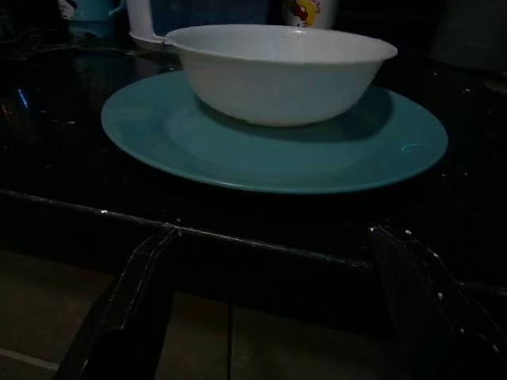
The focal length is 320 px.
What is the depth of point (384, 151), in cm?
19.1
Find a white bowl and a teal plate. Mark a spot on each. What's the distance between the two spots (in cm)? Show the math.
White bowl: pixel (263, 74), depth ~ 17.7 cm
Teal plate: pixel (388, 138), depth ~ 20.4 cm
Offset in the image plane ~ 8.5 cm
Depth offset = 20.4 - 17.7 = 2.7 cm
Straight-line distance = sqrt(offset in the image plane**2 + depth offset**2) = sqrt(8.5**2 + 2.7**2) = 8.9 cm
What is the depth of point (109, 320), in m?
0.066
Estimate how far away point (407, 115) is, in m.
0.220
